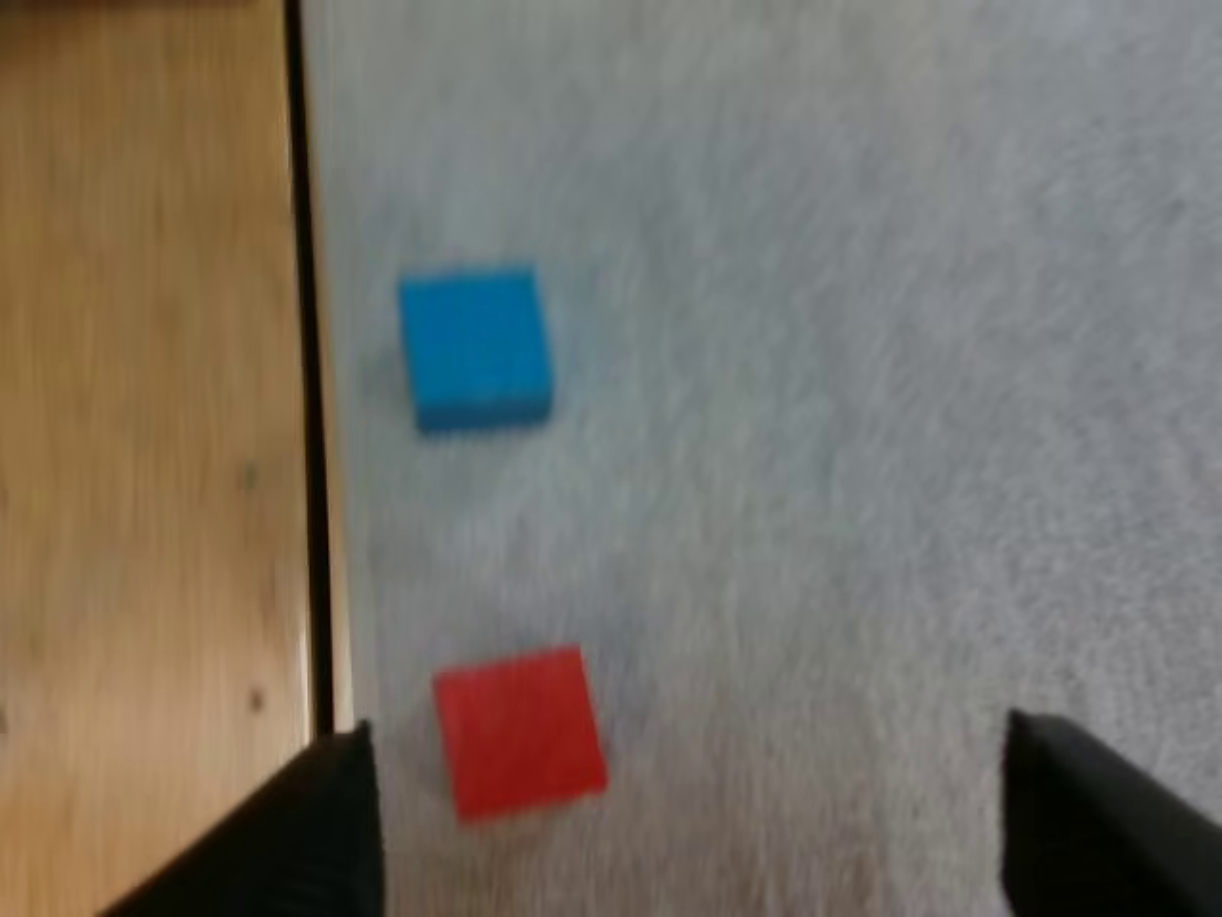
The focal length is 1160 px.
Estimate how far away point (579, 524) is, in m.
0.356
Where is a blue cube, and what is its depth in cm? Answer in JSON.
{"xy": [474, 344], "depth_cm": 32.6}
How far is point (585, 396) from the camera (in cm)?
36.7
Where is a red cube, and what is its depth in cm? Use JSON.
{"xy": [518, 730], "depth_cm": 30.1}
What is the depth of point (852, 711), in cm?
35.2
